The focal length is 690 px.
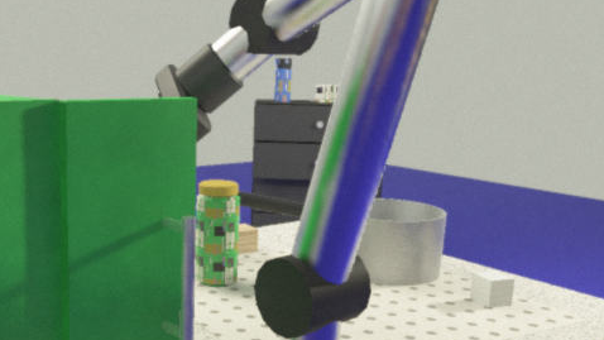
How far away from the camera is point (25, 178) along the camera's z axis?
46.1 cm

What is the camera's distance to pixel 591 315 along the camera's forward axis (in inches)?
37.58

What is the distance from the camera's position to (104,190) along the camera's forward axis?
50.1 centimetres

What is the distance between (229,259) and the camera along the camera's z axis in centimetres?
96.2

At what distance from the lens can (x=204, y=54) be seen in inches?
30.89

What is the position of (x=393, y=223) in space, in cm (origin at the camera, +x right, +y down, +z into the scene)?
(12.7, 7.5, 100.8)

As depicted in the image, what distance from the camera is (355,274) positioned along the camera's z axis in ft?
2.037

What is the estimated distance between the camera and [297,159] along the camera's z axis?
2836 mm

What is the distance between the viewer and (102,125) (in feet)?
1.618

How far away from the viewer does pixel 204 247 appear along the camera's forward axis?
0.955 metres
